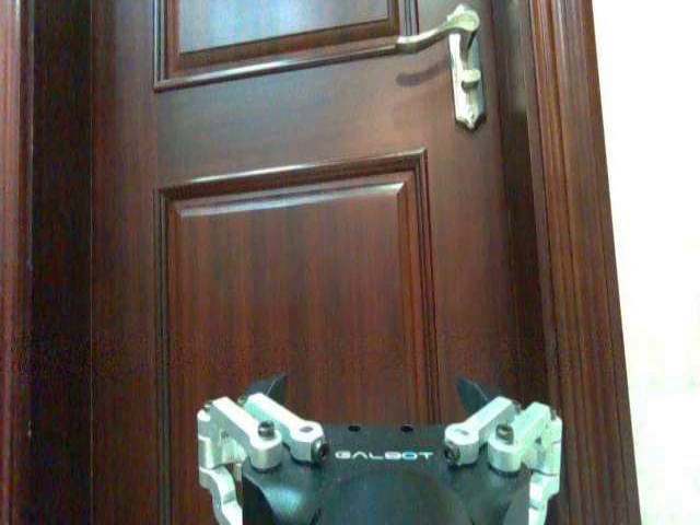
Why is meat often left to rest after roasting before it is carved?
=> Resting allows the juices to settle, so that less liquid is lost when the meat is carved.
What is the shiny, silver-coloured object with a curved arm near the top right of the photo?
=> A door handle
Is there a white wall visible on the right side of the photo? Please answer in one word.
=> Yes
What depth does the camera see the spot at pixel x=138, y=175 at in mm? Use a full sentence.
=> The depth at the spot at pixel x=138, y=175 is 619 millimetres.
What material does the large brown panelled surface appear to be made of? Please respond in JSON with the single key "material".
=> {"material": "wood"}
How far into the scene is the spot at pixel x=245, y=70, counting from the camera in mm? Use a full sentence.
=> Looking through the camera, the spot at pixel x=245, y=70 is about 608 millimetres away.
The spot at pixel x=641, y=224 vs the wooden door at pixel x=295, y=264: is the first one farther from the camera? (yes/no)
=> No
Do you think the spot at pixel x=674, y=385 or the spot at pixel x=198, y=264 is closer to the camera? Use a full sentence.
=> Between the spot at pixel x=674, y=385 and the spot at pixel x=198, y=264, the one that comes first in depth is the spot at pixel x=674, y=385.
